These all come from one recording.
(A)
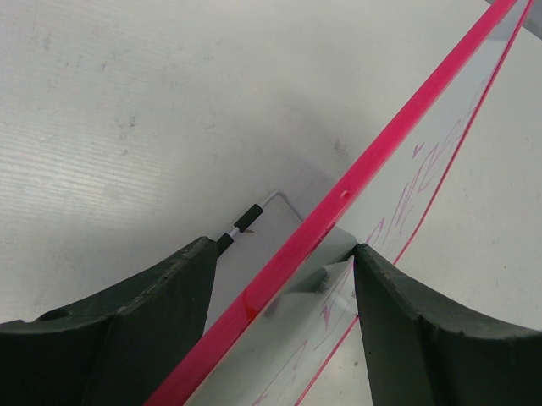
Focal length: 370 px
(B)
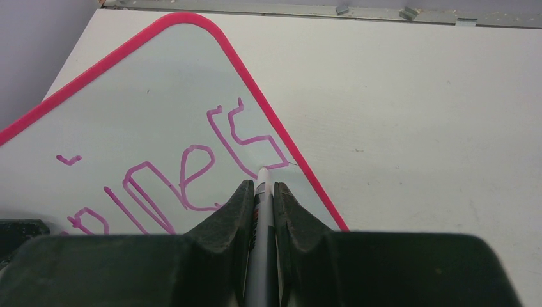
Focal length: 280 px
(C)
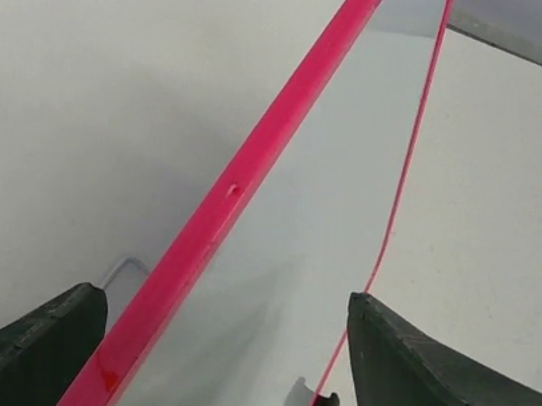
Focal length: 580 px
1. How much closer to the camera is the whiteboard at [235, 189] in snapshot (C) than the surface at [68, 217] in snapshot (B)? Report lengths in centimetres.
5.6 cm
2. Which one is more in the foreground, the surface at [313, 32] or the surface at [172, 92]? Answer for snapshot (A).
the surface at [172, 92]
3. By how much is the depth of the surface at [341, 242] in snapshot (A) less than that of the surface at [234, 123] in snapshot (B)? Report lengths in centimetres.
4.8 cm
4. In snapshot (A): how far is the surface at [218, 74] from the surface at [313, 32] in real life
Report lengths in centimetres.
11.5 cm
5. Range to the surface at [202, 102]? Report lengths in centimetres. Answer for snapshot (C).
38.0 cm
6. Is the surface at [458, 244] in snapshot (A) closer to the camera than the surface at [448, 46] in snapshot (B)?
no
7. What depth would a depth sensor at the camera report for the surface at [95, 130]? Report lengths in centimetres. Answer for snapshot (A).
27.3 cm
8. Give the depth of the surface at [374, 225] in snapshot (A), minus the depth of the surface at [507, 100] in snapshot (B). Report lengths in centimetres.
-16.6 cm
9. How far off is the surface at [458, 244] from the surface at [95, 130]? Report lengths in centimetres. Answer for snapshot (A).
41.9 cm
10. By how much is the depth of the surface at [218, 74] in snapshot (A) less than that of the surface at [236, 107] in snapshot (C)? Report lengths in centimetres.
8.0 cm
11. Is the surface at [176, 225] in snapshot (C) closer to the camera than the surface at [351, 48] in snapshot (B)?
yes
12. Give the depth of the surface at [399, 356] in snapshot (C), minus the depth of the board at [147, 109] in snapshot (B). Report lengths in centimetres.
-6.3 cm
